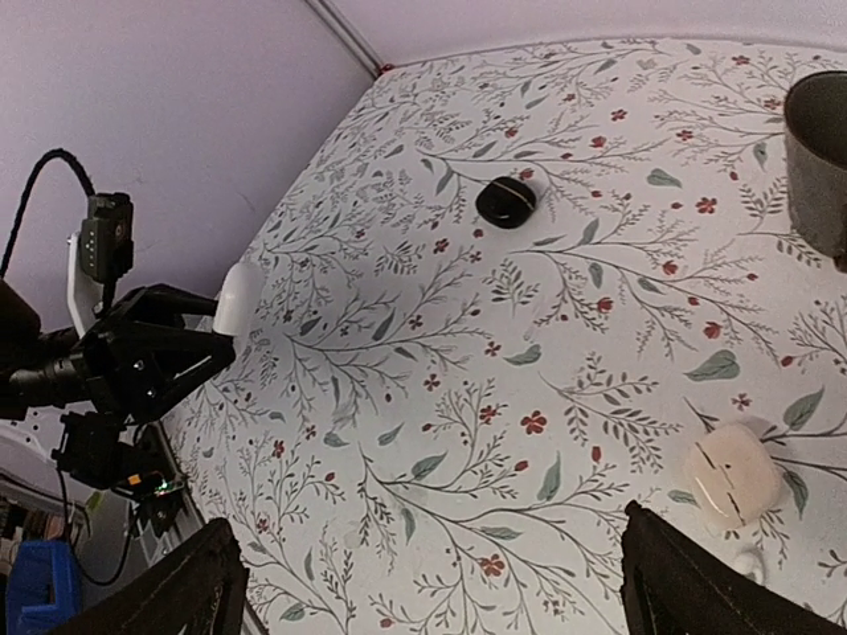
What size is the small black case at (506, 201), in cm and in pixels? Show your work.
Physical span ≈ 4.3 cm
Edges: (488, 220), (524, 185)
Span in pixels = sqrt((524 - 488)^2 + (220 - 185)^2) = 50 px
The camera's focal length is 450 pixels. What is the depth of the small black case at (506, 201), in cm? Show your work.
Depth = focal length * physical span / span in pixels = 450 * 4.3 / 50 = 38.7 cm
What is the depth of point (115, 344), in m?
0.22
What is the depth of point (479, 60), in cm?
56.8
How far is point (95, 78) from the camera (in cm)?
49.1
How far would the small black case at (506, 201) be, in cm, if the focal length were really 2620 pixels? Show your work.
Depth = focal length * physical span / span in pixels = 2620 * 4.3 / 50 = 225.3 cm
